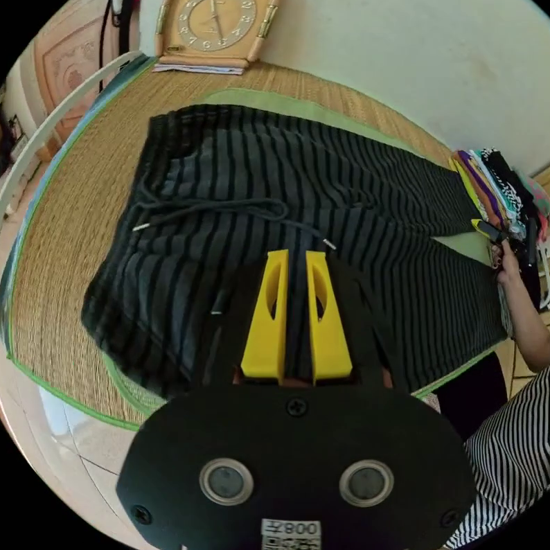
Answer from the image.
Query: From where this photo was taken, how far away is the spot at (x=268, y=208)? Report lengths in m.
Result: 0.390 m
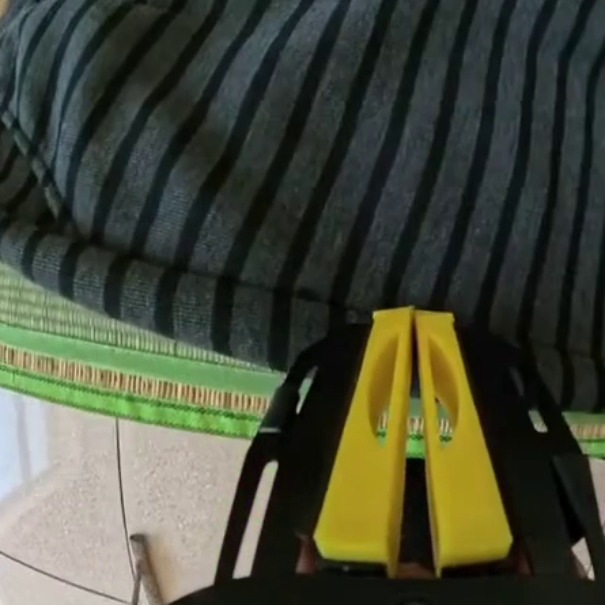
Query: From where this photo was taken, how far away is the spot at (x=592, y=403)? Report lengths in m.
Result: 0.240 m
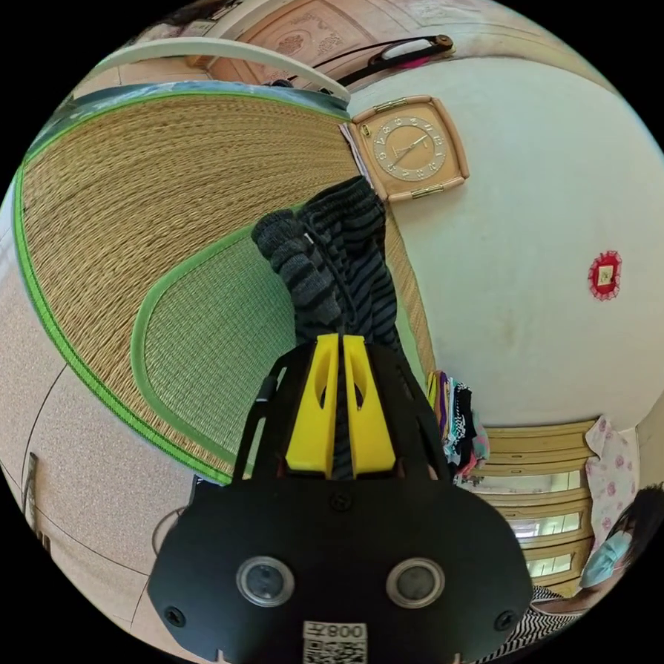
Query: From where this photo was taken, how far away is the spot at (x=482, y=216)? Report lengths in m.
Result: 0.776 m
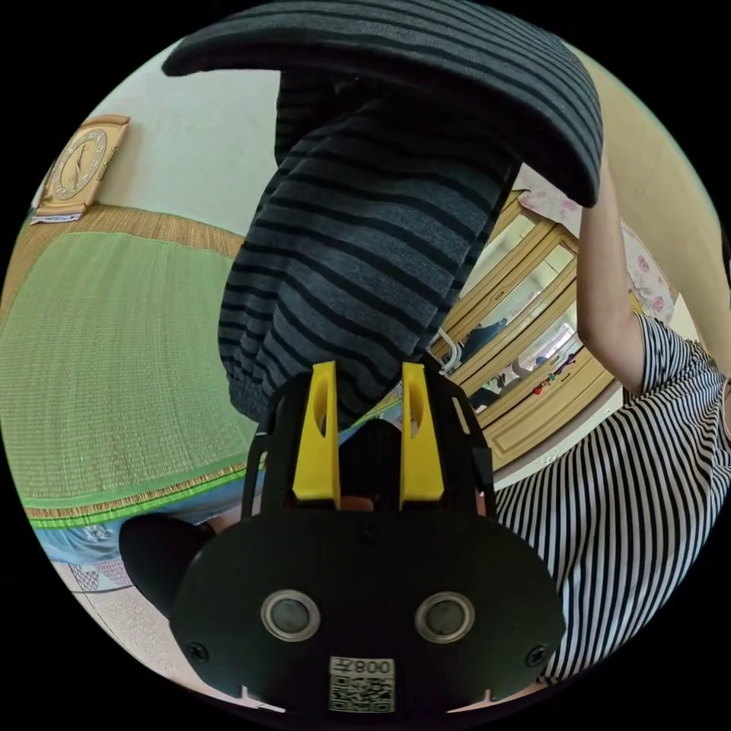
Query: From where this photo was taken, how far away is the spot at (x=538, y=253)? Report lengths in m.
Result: 1.380 m
